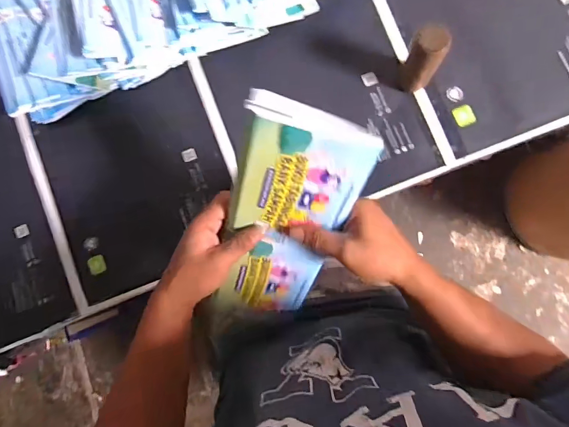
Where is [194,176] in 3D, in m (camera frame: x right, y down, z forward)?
(-0.133, -0.055, 0.556)

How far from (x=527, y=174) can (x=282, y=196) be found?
112.3 centimetres

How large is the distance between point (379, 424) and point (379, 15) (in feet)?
1.672

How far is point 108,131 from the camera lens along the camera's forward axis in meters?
0.578

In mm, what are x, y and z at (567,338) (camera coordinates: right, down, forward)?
(888, 390, 1184)

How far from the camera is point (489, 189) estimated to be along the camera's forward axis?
119.4 centimetres

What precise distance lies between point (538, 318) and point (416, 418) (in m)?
1.197

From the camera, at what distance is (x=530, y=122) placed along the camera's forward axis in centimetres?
51.1

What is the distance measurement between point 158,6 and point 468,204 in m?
1.068

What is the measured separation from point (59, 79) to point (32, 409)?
147.5 cm

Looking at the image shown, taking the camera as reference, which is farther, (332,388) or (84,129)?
(84,129)

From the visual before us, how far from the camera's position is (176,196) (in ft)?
1.830

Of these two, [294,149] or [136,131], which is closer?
[294,149]

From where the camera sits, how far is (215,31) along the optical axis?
20.66 inches

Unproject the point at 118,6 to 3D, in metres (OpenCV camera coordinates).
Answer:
(-0.228, -0.286, 0.517)

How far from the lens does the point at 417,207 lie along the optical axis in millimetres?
1247

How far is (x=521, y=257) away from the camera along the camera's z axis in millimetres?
1208

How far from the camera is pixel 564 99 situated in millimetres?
505

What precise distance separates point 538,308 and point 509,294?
0.096 metres

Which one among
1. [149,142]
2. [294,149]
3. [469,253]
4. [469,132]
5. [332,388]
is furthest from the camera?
[469,253]

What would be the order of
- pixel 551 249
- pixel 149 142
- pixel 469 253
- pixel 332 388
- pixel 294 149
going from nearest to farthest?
pixel 294 149 → pixel 332 388 → pixel 149 142 → pixel 551 249 → pixel 469 253

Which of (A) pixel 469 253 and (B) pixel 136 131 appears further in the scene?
(A) pixel 469 253

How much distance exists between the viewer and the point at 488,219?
1.210 meters
